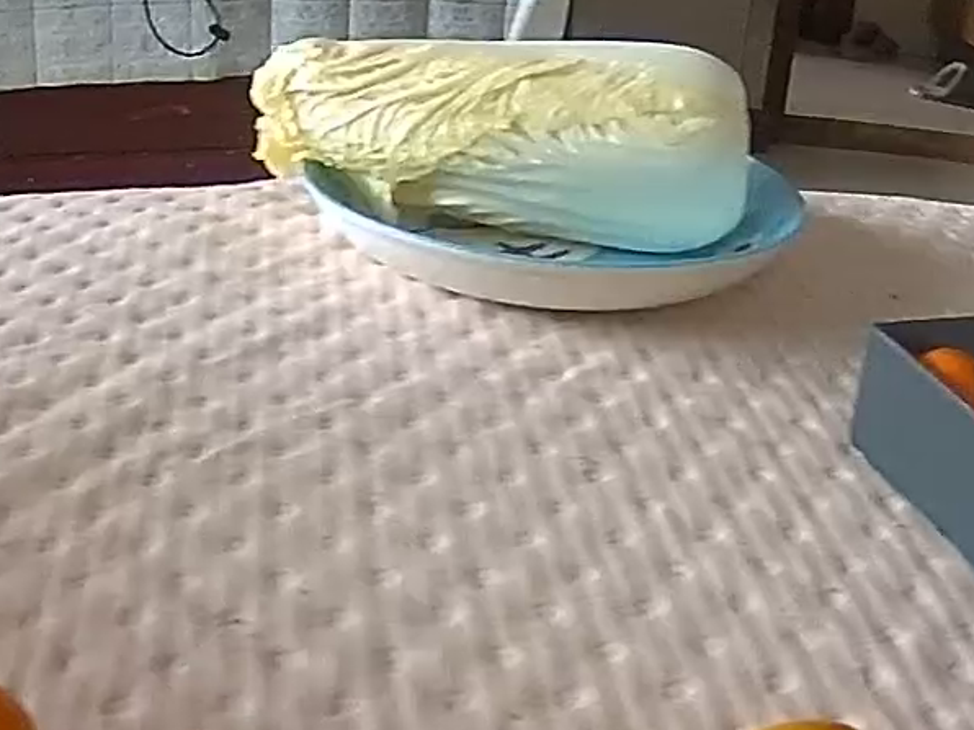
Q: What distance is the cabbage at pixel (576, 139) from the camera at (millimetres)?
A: It's roughly 432 millimetres from the lens.
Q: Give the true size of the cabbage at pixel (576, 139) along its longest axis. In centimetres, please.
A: About 19.1 centimetres.
